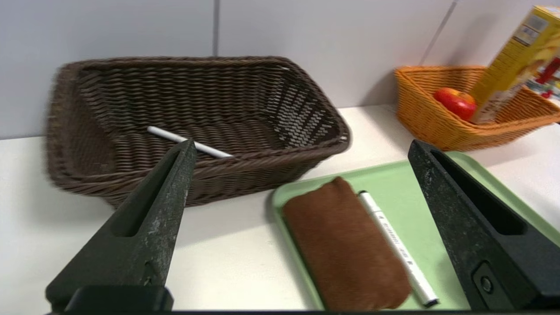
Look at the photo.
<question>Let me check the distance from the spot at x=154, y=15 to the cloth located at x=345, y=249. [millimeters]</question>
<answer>332 mm</answer>
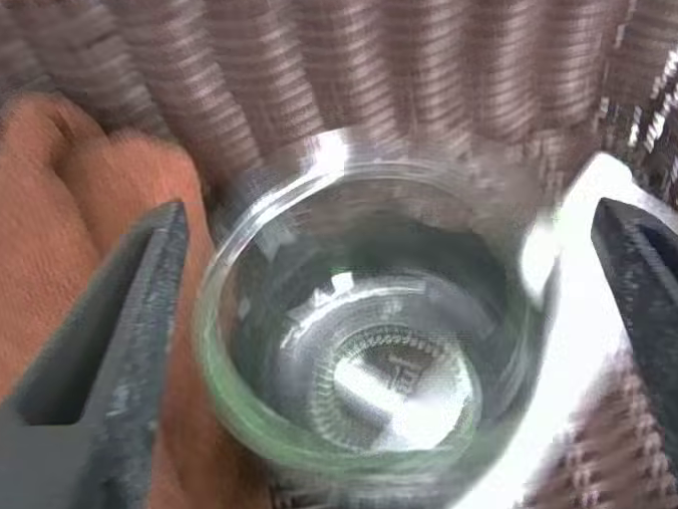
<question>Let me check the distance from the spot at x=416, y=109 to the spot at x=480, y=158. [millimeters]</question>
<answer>32 mm</answer>
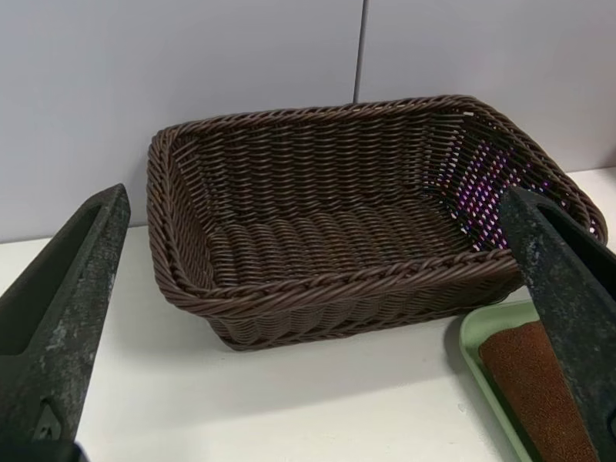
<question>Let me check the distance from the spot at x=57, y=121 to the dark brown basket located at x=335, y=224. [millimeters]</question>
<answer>256 mm</answer>
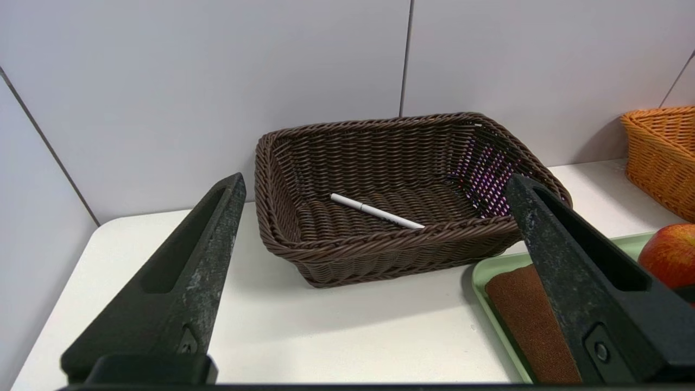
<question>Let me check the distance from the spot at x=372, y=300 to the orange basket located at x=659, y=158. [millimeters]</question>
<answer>432 mm</answer>
